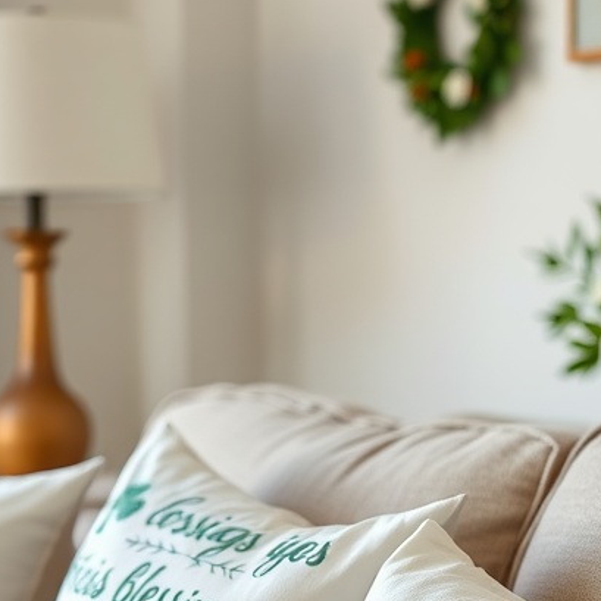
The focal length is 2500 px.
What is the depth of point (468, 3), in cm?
409.0
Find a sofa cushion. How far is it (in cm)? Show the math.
Position in the image: (372, 462)
Endpoints: (159, 413), (544, 491)
Size in the image = √((544 - 159)² + (491 - 413)²) = 393 px
True size ≈ 44.7 cm
Depth = focal length · true size / size in the image = 2500 · 44.7 / 393 = 284.4 cm
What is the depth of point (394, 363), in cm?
441.4
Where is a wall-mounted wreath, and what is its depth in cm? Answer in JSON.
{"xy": [484, 8], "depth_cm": 401.4}
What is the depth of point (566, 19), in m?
3.936
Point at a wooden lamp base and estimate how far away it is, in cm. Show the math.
Position in the image: (34, 382)
Endpoints: (34, 231), (34, 472)
Size in the image = 472 - 231 = 241 px
True size ≈ 40.1 cm
Depth = focal length · true size / size in the image = 2500 · 40.1 / 241 = 416.0 cm
